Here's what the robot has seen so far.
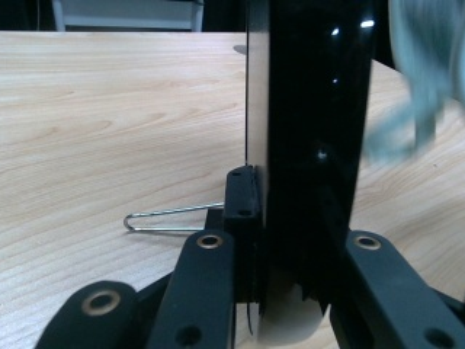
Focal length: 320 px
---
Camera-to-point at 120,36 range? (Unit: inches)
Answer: About 17.5 inches.
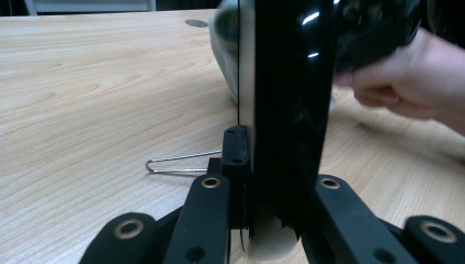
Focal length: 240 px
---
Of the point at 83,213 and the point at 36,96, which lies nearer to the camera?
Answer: The point at 83,213.
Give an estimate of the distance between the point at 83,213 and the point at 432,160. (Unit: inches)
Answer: About 13.6 inches.
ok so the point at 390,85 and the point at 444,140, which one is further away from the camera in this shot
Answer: The point at 444,140.
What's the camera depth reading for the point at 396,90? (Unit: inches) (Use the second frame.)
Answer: About 9.1 inches.
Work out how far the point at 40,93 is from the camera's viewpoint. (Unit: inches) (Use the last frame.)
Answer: About 9.3 inches.
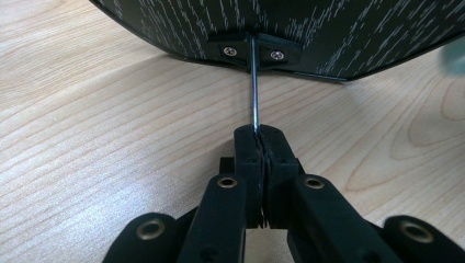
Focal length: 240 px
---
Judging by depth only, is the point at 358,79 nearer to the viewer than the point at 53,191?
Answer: No.
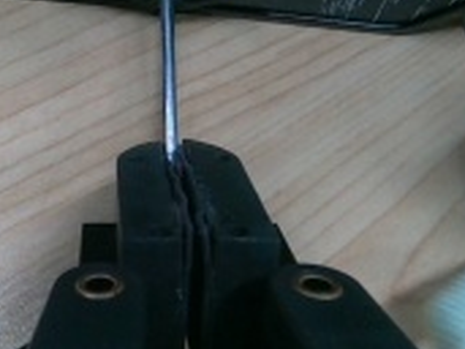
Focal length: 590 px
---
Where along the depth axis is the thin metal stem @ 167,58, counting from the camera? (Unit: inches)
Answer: About 4.1 inches.
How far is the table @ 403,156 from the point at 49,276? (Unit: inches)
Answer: About 3.0 inches.
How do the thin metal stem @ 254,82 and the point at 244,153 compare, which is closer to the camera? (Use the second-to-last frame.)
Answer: The point at 244,153.
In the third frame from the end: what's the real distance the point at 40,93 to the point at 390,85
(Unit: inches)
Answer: About 13.6 inches.
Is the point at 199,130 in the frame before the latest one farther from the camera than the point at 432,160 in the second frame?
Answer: No.
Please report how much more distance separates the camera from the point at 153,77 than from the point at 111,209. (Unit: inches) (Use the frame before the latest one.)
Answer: About 1.6 inches.
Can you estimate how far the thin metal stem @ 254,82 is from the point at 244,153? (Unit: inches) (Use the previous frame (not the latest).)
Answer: About 1.5 inches.
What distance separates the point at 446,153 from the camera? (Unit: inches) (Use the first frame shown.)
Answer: About 13.5 inches.
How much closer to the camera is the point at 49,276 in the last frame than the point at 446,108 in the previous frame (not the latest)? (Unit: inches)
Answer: 1.0 inches.
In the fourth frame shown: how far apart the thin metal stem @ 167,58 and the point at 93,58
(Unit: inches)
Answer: About 1.4 inches.
